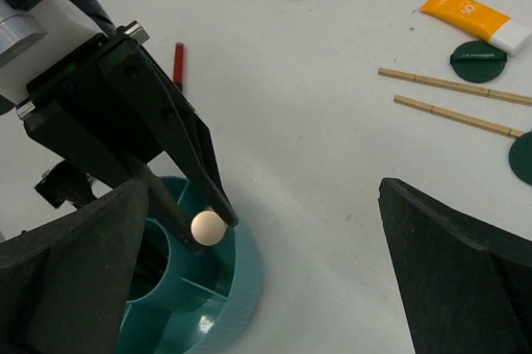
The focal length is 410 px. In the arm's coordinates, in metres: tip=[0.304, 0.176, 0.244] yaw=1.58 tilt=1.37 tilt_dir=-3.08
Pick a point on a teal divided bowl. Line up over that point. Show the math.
Teal divided bowl: at (183, 319)
Spot straight below the gripper: (341, 289)
Gap right in the picture ~ -0.140 m
Gap up in the picture ~ -0.022 m
Picture right, in the arm's axes = (cos(yaw), sin(yaw)) = (cos(1.58), sin(1.58)) = (-0.009, 1.000)
Picture up, in the arm's axes = (-sin(yaw), cos(yaw)) = (-1.000, -0.009)
Move = gap right * picture right + gap up * picture up = -0.140 * (-0.009, 1.000) + (-0.022) * (-1.000, -0.009) = (0.023, -0.140) m
Goal = tip + move = (0.304, 0.176) + (0.023, -0.140) = (0.327, 0.036) m
Distance to move = sqrt(0.023**2 + (-0.140)**2) = 0.142 m
Lined up before moving (within 0.02 m)? 0.142 >= 0.02, so no
